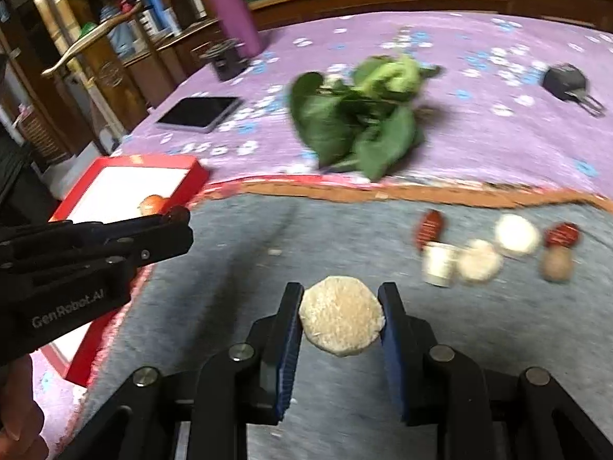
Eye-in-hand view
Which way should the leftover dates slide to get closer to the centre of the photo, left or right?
Left

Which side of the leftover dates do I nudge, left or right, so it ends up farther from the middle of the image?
Left

